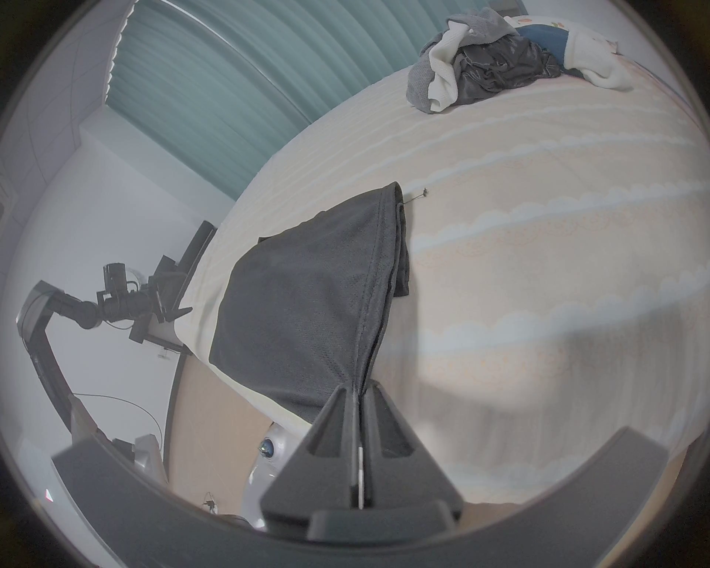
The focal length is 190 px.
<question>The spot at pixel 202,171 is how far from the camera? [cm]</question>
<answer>178.1 cm.</answer>
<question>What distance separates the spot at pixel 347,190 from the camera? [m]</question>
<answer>0.249 m.</answer>
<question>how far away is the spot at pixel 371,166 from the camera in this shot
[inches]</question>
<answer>9.6 in.</answer>
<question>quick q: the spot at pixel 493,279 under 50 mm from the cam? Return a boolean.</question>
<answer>False</answer>
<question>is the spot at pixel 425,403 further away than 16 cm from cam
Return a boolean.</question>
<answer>False</answer>
